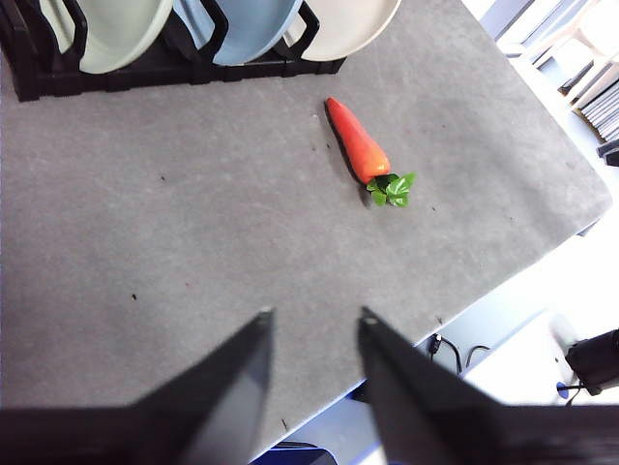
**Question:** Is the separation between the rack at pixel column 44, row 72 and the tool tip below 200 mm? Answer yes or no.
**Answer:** No

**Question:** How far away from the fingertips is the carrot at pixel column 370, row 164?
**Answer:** 411 mm

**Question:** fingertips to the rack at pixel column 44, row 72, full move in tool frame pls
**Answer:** Left: 242 mm, then up: 69 mm, then forward: 302 mm

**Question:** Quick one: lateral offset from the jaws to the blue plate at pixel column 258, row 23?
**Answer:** Left: 61 mm

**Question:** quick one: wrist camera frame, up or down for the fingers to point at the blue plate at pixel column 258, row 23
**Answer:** Up

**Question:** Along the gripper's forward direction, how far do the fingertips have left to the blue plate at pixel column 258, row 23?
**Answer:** 398 mm

